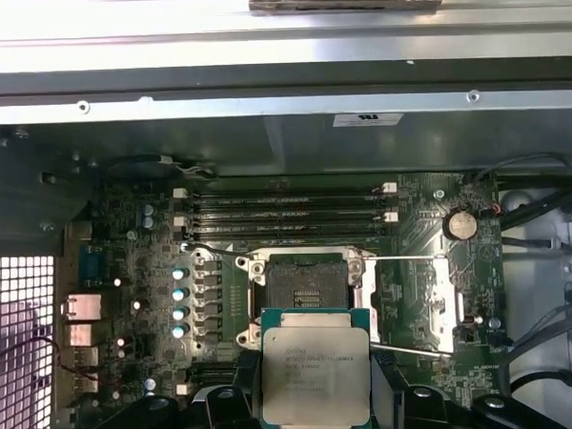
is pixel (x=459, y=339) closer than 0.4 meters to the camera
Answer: Yes
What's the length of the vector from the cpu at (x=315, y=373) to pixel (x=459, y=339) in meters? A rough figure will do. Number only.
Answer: 0.16
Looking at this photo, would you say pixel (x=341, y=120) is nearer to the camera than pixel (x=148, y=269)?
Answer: Yes
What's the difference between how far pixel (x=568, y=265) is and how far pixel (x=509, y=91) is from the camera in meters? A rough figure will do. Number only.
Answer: 0.15
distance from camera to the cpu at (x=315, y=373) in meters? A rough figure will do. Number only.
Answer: 0.15
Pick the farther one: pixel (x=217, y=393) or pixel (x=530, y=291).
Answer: pixel (x=530, y=291)
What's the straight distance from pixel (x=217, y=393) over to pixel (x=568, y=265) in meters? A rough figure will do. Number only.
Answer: 0.29
